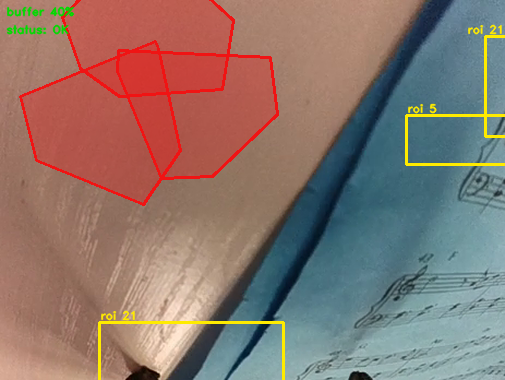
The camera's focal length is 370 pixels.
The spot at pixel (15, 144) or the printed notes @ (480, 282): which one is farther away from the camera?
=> The printed notes @ (480, 282).
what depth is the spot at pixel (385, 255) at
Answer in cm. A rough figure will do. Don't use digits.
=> Seven centimetres.
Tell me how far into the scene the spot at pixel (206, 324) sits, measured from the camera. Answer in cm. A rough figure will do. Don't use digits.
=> Eight centimetres.
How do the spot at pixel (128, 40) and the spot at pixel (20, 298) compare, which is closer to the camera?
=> The spot at pixel (128, 40).
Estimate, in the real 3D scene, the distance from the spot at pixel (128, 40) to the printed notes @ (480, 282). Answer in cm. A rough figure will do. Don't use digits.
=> Ten centimetres.
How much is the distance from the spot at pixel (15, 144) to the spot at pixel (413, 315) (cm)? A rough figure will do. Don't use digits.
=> Ten centimetres.
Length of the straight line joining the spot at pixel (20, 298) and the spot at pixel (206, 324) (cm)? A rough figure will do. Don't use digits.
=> Four centimetres.
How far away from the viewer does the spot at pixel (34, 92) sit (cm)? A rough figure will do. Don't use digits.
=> Four centimetres.
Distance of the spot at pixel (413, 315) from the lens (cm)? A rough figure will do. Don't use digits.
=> Nine centimetres.
